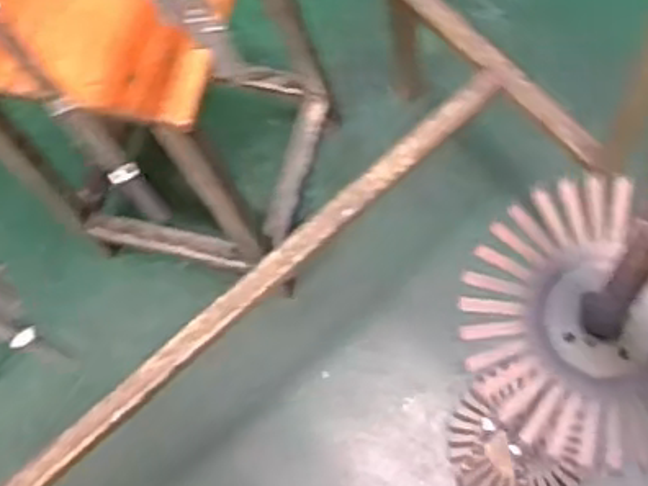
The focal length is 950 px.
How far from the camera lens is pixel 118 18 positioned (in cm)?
89.4

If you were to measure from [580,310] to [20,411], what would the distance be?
101.3cm

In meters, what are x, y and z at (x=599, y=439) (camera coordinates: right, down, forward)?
(0.185, 0.131, 0.617)

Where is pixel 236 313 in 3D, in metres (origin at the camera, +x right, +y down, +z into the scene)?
(-0.095, 0.080, 1.113)

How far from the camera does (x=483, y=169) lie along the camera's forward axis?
1375 mm

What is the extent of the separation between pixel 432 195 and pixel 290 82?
27.1cm

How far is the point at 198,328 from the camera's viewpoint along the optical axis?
3.646ft

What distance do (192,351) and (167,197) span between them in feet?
1.29

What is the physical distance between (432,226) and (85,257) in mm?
521

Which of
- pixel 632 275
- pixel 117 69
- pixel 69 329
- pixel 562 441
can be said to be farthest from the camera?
pixel 69 329

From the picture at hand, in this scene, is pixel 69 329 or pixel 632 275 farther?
pixel 69 329

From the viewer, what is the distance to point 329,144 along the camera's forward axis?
5.290 ft

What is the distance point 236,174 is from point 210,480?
1.504 feet

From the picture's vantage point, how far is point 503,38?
164.8 cm

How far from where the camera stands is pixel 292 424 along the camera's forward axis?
4.595 ft

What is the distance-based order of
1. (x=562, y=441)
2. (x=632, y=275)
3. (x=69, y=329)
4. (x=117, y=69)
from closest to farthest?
(x=632, y=275) < (x=562, y=441) < (x=117, y=69) < (x=69, y=329)

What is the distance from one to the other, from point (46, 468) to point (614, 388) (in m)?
0.68

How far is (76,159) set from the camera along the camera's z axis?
1430mm

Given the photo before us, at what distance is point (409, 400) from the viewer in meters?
1.40

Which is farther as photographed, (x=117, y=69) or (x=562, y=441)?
(x=117, y=69)

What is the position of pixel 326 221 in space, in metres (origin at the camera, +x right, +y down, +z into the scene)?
(0.007, -0.026, 1.129)

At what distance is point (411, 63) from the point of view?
138.2 centimetres
